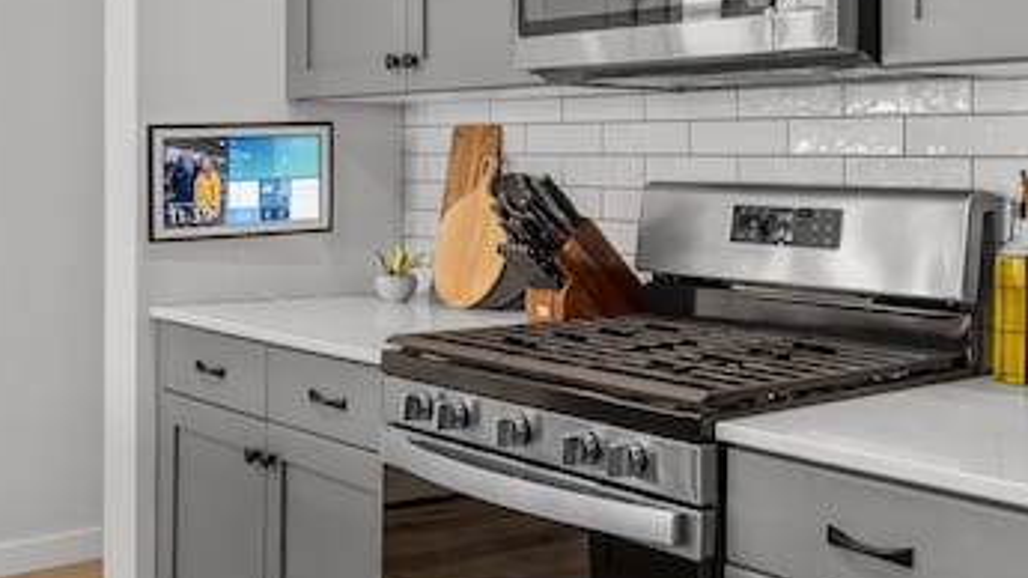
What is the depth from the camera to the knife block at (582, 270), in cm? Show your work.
Opposite edges: (525, 293), (641, 292)
Real span across the line of sight ≈ 22.0 cm
Span in the image = √((641 − 525)² + (293 − 292)²) = 116 px
Focal length ≈ 1470 px
Depth = focal length × real span / span in the image = 1470 × 22.0 / 116 = 278.8 cm
